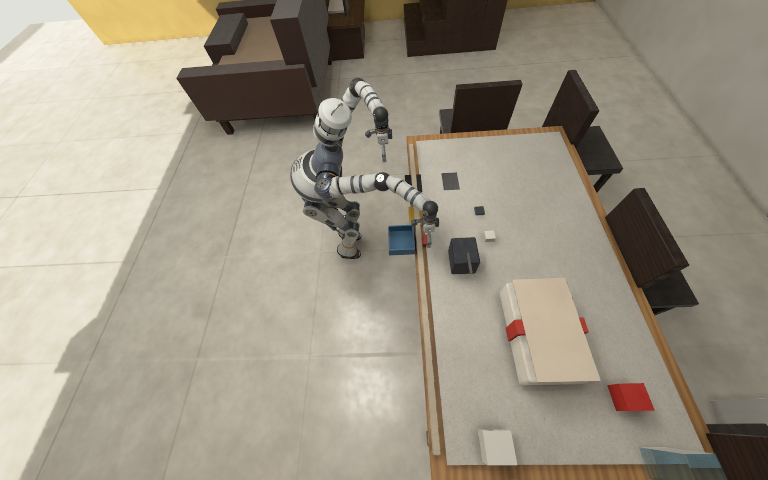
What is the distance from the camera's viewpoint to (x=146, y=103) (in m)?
3.68

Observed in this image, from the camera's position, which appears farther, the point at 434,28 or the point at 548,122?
the point at 434,28

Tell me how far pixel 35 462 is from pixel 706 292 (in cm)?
449.8

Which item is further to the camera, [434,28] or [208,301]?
[434,28]

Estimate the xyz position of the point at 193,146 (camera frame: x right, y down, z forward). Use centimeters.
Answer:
(-205.3, -100.8, 321.0)

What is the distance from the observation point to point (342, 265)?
2.37m

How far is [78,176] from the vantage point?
10.185 ft

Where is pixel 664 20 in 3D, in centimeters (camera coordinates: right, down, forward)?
(291.6, -228.2, 309.7)

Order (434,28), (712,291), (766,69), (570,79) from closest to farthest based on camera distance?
(570,79), (712,291), (766,69), (434,28)

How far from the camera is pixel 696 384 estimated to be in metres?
1.79

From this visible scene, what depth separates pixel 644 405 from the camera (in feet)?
3.56

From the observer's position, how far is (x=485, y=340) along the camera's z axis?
1.31 meters

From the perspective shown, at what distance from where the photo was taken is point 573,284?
4.623 ft

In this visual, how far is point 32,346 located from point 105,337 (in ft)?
1.81

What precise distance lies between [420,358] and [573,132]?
1725 millimetres

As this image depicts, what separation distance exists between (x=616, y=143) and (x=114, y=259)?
182.03 inches

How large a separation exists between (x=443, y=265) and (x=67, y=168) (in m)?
4.14

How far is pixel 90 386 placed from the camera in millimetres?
2041

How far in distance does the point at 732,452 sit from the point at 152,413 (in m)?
2.86

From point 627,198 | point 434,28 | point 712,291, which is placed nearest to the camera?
point 627,198

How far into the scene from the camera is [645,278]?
134.3cm

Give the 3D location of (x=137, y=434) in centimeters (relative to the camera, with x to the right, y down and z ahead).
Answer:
(-155.1, 122.4, 187.4)

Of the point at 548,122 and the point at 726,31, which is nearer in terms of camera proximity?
the point at 548,122
